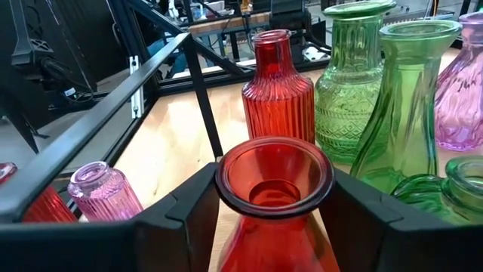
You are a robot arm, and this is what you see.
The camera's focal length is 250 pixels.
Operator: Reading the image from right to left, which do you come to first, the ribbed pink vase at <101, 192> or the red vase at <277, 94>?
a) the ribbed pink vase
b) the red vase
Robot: b) the red vase
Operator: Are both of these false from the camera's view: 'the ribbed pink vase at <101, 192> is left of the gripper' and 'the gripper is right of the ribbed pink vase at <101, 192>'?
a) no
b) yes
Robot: a) no
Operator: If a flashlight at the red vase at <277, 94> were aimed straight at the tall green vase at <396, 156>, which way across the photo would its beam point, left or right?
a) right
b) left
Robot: a) right
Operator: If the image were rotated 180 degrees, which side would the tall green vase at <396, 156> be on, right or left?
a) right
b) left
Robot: b) left
